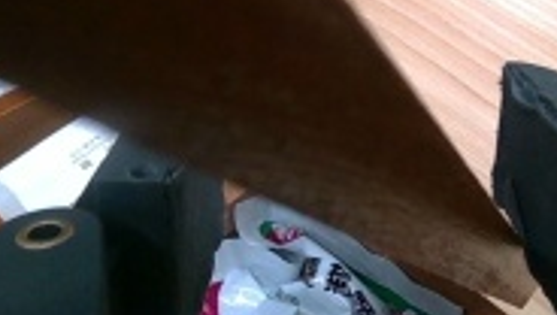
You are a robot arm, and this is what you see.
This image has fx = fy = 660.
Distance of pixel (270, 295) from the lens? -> around 15.5 centimeters
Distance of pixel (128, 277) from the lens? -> around 7.5 centimeters
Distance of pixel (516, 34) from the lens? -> around 27.7 centimeters
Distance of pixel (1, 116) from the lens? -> around 18.1 centimeters
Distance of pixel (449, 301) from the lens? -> around 14.2 centimeters
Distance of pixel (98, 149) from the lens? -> around 18.4 centimeters
